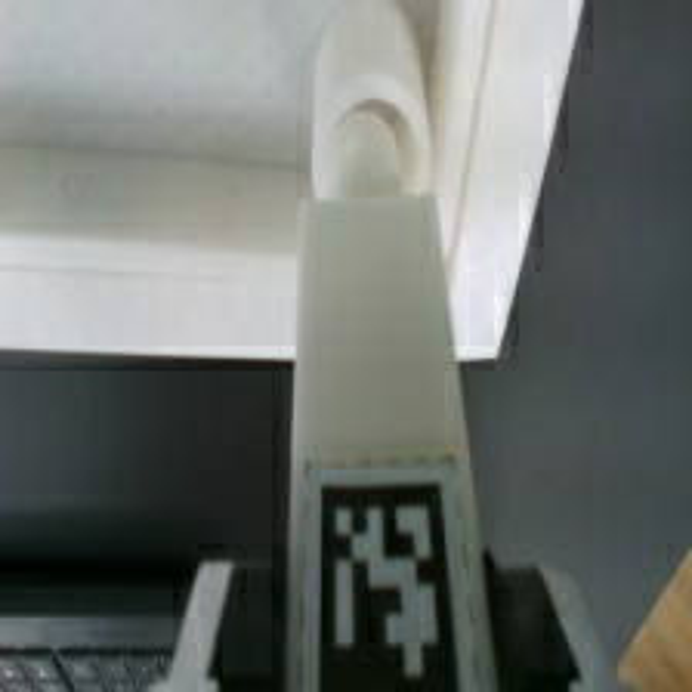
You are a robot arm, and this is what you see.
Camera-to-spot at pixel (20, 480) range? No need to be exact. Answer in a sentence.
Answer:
The spot at pixel (20, 480) has a depth from the camera of 10 in.
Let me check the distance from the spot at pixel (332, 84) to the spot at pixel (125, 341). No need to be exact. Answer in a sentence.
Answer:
From the spot at pixel (332, 84) to the spot at pixel (125, 341) it is 3 in.
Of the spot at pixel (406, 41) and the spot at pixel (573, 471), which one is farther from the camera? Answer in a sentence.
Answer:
Checking the spot at pixel (573, 471) against the spot at pixel (406, 41), the farther from the camera turns out to be the spot at pixel (573, 471).
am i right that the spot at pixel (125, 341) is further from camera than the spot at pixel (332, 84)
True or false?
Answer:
true
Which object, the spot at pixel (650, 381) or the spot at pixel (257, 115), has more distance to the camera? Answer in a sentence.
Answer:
Given the spot at pixel (650, 381) and the spot at pixel (257, 115), the farther one from the lens is the spot at pixel (650, 381).
